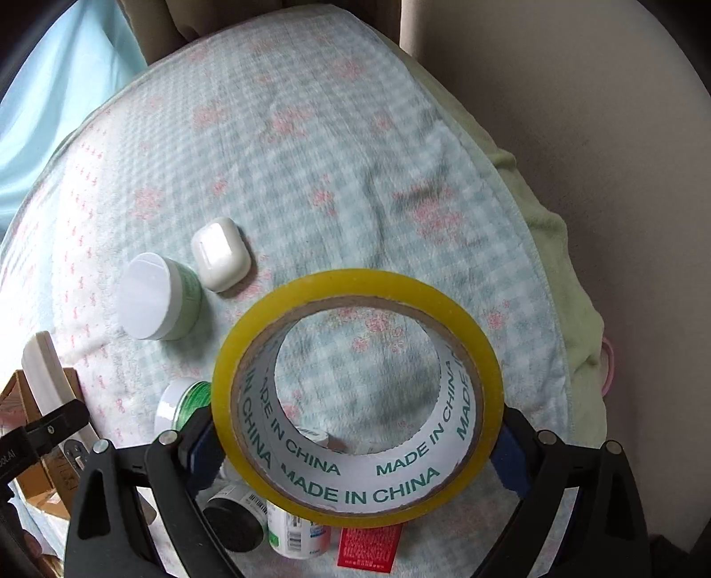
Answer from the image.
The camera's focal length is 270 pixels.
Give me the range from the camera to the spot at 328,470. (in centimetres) About 10.2 cm from the camera.
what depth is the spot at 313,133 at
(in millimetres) About 201 mm from the camera.
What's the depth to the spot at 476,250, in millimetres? 181 mm from the camera.
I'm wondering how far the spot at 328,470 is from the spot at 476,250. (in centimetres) approx 16.9 cm
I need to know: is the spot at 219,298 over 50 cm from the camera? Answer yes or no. No.
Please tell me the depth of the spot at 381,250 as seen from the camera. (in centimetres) Looks like 18.6 cm.
